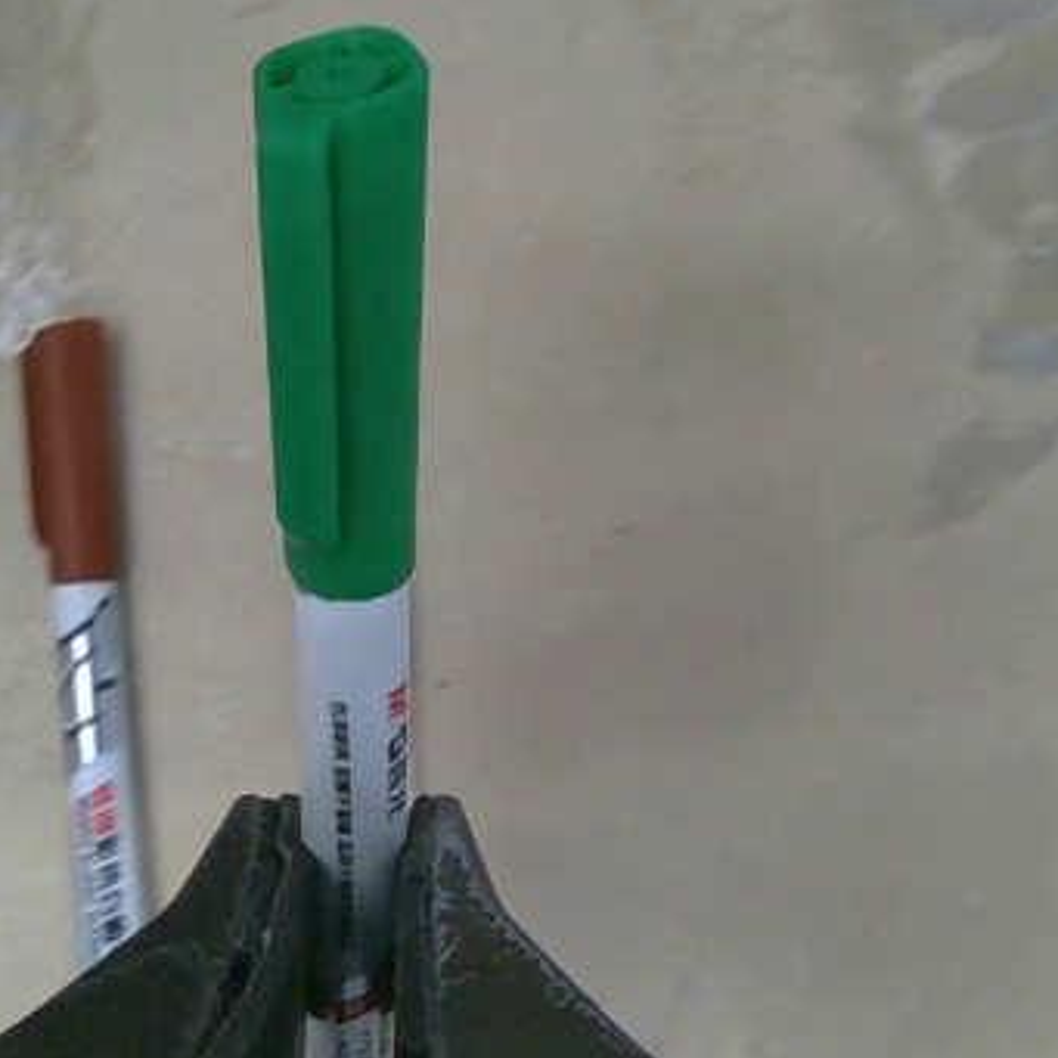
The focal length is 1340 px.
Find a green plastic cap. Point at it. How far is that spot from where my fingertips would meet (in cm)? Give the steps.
Where the fingertips would meet: at (368, 820), depth ≈ 14.8 cm
Green plastic cap: at (336, 85), depth ≈ 8.9 cm
Ahead = object depth − fingertip depth = 8.9 − 14.8 = -5.9 cm
Right of the fingertips ≈ 0.1 cm
Down from the fingertips ≈ -5.8 cm
Distance = √(ahead² + right² + down²) = √((-5.9)² + 0.1² + (-5.8)²) = 8.3 cm
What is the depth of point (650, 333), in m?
0.227
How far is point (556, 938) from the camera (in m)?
0.230
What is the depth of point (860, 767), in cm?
23.3
